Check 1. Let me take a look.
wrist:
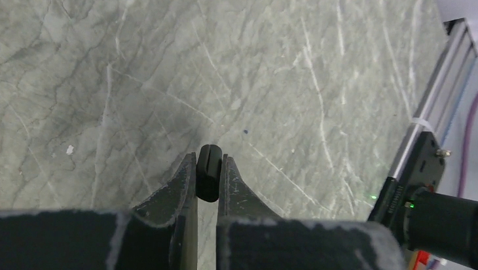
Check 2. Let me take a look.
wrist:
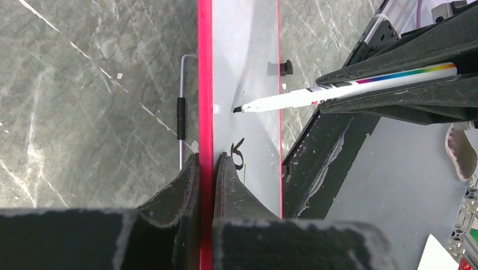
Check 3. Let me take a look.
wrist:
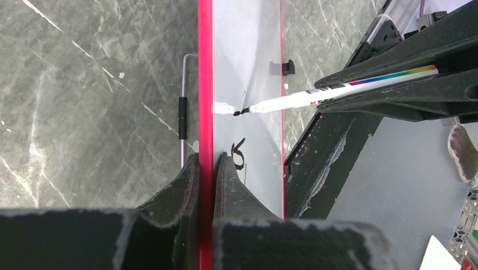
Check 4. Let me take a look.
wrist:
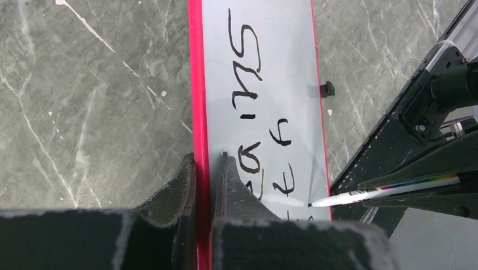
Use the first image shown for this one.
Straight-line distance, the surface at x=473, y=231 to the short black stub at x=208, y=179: 26.9 centimeters.
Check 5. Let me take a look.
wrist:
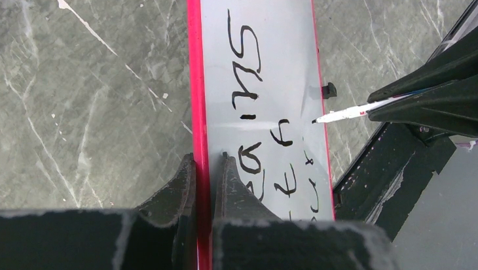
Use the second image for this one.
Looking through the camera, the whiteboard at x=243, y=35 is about 18.3 centimeters away.
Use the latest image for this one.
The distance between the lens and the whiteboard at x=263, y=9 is 22.2 centimeters.
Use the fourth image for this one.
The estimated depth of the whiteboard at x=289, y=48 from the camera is 27.7 centimeters.
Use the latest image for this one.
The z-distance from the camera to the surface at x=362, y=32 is 46.5 centimeters.
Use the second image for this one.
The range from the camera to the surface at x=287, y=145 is 44.7 centimeters.
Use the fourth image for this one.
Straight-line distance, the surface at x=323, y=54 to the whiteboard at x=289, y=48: 18.3 centimeters.
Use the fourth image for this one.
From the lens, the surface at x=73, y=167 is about 30.4 centimeters away.
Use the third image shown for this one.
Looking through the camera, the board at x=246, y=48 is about 18.8 centimeters away.
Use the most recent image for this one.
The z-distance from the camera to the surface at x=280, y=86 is 23.9 centimeters.
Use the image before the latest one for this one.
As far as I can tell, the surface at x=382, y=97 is 46.9 centimeters from the camera.
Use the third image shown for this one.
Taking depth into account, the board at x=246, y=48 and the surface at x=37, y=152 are 24.2 centimeters apart.
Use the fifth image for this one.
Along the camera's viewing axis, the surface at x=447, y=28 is 53.4 centimeters out.
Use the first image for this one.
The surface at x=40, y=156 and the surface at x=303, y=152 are 17.6 centimeters apart.
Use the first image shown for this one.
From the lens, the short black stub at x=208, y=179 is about 12.1 centimeters away.
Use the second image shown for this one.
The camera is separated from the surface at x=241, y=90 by 17.8 centimeters.
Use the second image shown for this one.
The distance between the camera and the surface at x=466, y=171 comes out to 72.7 centimeters.
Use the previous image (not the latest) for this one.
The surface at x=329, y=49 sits 44.2 centimeters from the camera.
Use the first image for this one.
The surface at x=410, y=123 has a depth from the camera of 33.5 centimeters.
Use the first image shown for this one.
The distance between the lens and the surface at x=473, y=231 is 26.0 centimeters.
